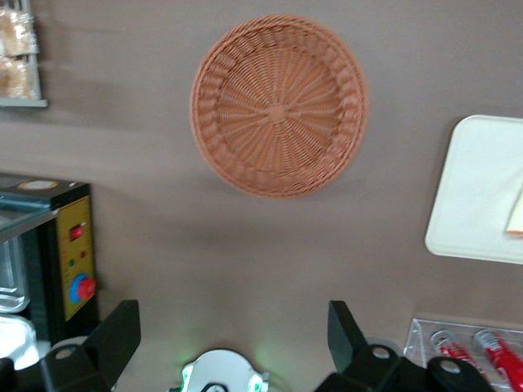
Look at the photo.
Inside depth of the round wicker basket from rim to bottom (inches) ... 1.8 in
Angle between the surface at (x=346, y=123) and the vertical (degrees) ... 35 deg
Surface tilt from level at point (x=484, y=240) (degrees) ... 0 deg
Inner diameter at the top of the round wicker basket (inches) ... 10.9 in
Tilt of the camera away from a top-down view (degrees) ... 16 deg
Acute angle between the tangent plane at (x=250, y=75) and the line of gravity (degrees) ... 85 deg
